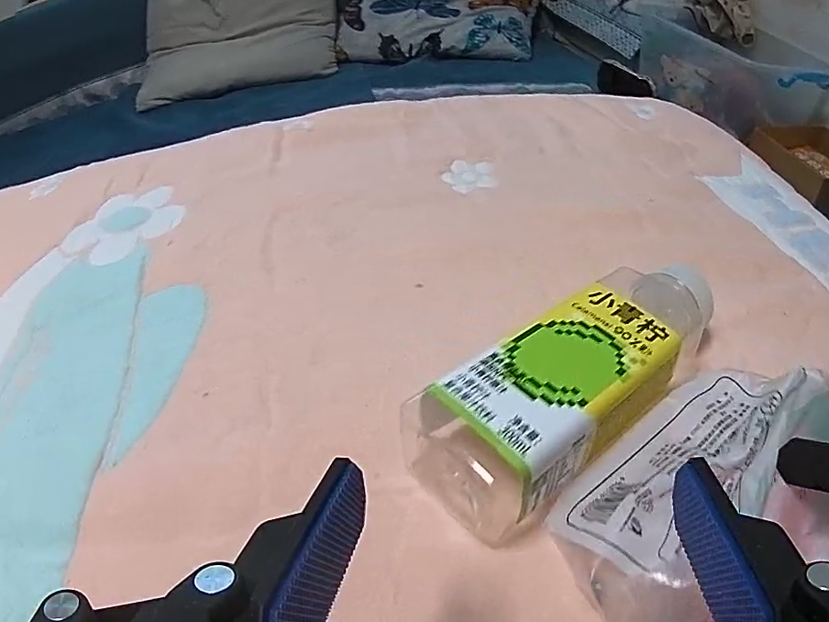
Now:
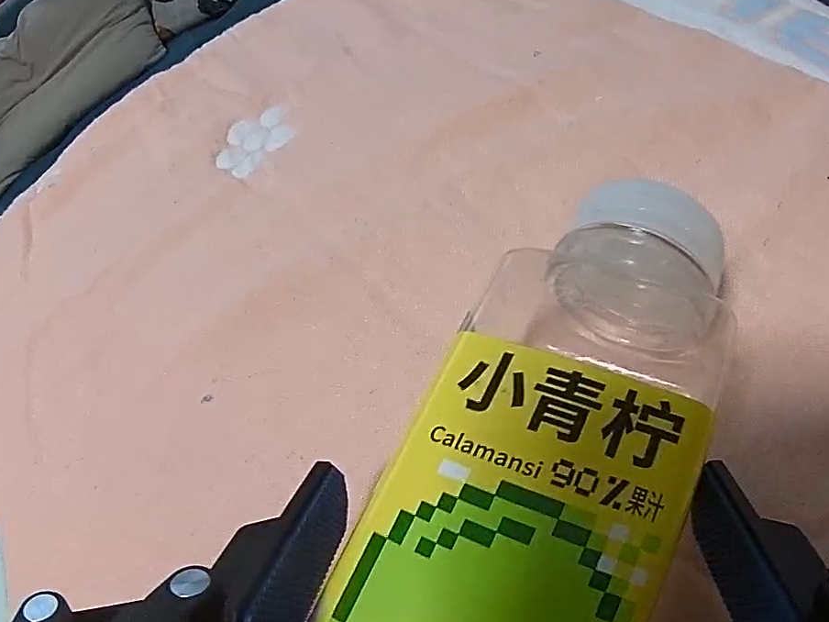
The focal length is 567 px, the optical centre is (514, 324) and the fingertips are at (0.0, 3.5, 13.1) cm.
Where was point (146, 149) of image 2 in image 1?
[390, 143]
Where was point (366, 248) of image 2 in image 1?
[530, 252]
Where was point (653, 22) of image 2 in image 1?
[722, 207]
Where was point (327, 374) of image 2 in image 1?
[496, 300]
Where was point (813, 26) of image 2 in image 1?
[821, 241]
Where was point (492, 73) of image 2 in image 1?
[623, 198]
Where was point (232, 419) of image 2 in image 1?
[433, 300]
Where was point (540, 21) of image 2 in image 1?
[659, 182]
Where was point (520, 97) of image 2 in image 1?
[634, 216]
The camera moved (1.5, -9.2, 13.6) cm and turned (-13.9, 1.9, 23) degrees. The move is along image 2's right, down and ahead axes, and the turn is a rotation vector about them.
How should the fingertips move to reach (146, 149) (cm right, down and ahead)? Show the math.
Same point in image 1: (390, 143)
Lens distortion: too large to triangulate
Depth by eye ≈ 24.1 cm
Right of the camera ≈ -19.4 cm
Down from the camera ≈ -9.2 cm
Offset = (right, down, depth) - fingertips = (-19.4, -9.2, 24.1) - (0.0, 3.5, 13.1) = (-19.4, -12.7, 11.0) cm
Would closing now pinch that exact spot? no
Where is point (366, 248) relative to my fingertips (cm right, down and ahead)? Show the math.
Same point in image 1: (530, 252)
Lens distortion: small
Corrected for the turn = (530, 252) rotated by (13.9, -1.9, -23) degrees = (452, 112)
Disparity in y = 112 - 248 = -136 px
Pixels from centre = 112 - 324 = -212 px
Depth = (focal length × move down - pixels from centre × move ahead) / disparity = (567 × (-9.2) - (-212) × 13.6) / (-136) = (-5216.4 - (-2883.2)) / (-136) = -2333.2 / (-136) = 17.2 cm
Right of the camera ≈ -4.7 cm
Down from the camera ≈ -2.4 cm
Offset = (right, down, depth) - fingertips = (-4.7, -2.4, 17.2) - (0.0, 3.5, 13.1) = (-4.7, -5.9, 4.1) cm
Would closing now pinch that exact spot? no
